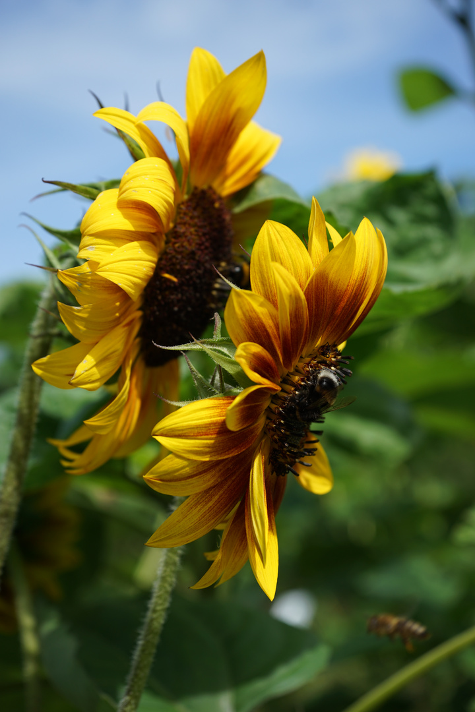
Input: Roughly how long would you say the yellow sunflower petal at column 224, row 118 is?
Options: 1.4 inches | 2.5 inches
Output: 1.4 inches
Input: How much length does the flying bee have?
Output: 0.7 inches
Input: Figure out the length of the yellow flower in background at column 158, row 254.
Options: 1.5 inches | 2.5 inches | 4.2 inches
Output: 4.2 inches
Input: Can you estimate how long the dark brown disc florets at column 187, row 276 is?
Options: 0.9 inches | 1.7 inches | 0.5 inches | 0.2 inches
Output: 1.7 inches
